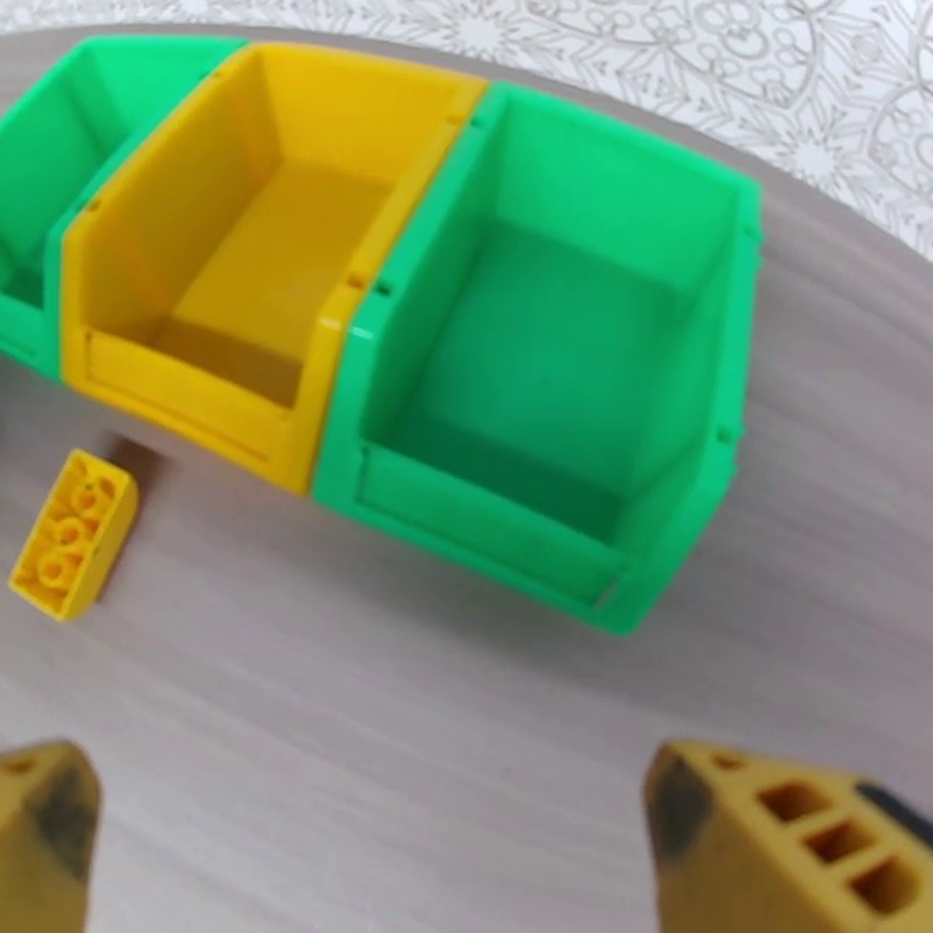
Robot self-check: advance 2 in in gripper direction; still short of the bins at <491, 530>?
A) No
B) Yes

B

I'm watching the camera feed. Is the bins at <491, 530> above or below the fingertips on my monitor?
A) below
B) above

B

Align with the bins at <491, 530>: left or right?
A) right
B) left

A

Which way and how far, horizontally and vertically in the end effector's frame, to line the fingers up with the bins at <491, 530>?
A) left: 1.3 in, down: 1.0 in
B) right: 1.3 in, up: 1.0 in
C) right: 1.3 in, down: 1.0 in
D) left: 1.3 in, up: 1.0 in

C

